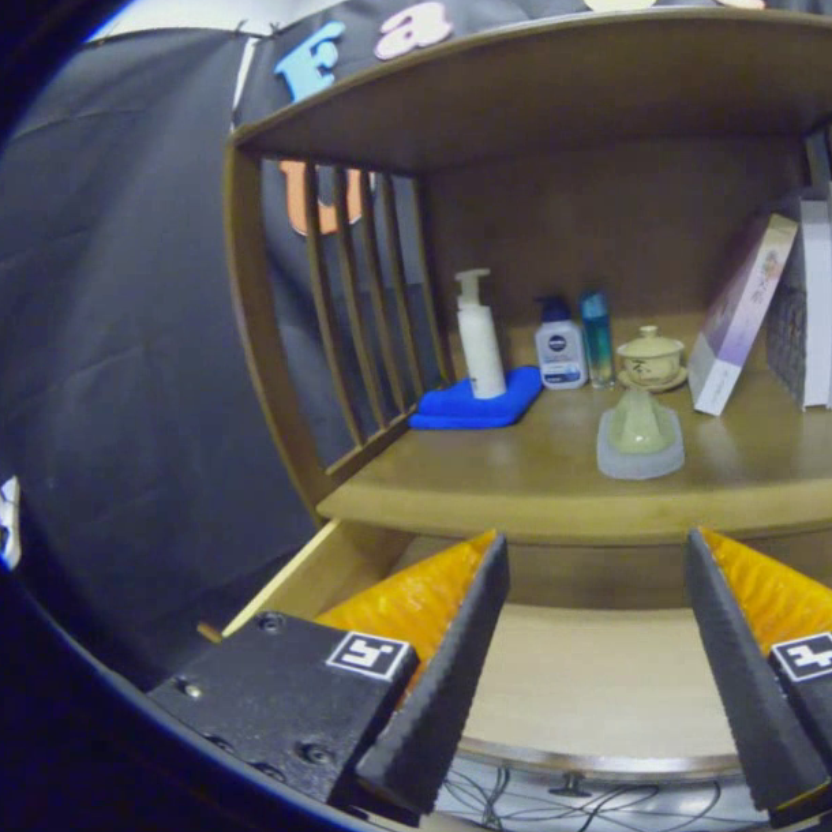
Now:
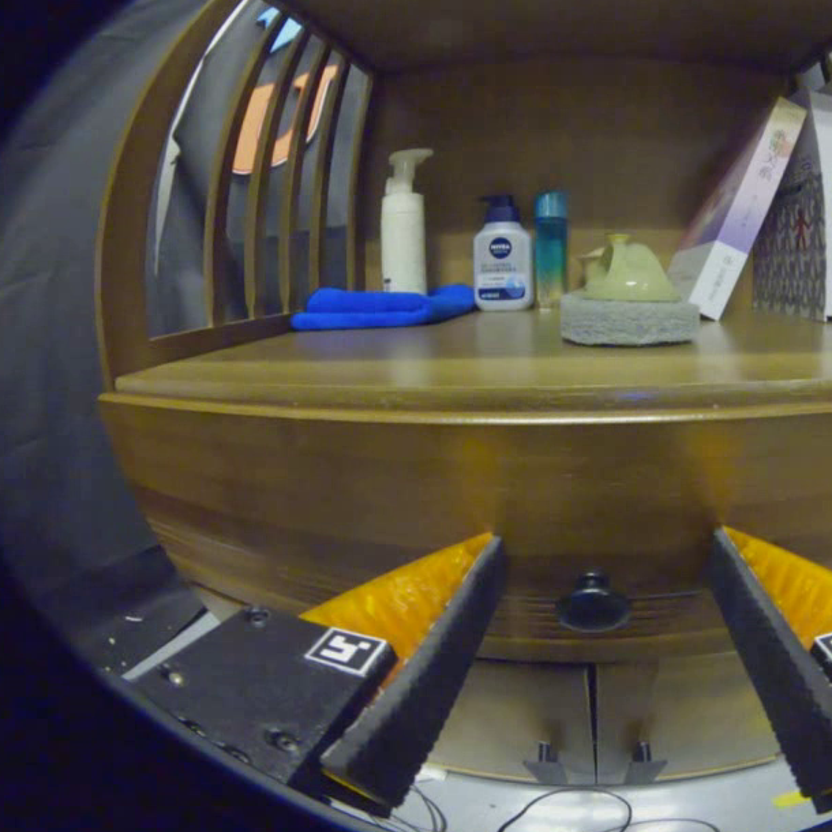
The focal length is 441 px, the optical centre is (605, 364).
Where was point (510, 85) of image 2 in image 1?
[541, 183]
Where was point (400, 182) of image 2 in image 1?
[469, 299]
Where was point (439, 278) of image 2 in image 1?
[513, 365]
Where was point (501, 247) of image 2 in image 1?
[557, 343]
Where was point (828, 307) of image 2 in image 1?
[807, 402]
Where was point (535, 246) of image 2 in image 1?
[584, 339]
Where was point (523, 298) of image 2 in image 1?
[579, 379]
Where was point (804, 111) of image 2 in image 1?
[795, 226]
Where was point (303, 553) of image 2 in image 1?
hidden
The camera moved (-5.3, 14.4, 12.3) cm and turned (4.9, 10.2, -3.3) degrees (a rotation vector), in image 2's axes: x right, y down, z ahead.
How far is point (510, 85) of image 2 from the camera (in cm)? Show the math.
In image 1: (541, 183)
Lens distortion: too large to triangulate
Estimated depth ~ 41.1 cm
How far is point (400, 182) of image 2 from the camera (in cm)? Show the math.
In image 1: (469, 299)
Lens distortion: too large to triangulate
Estimated depth ~ 37.3 cm
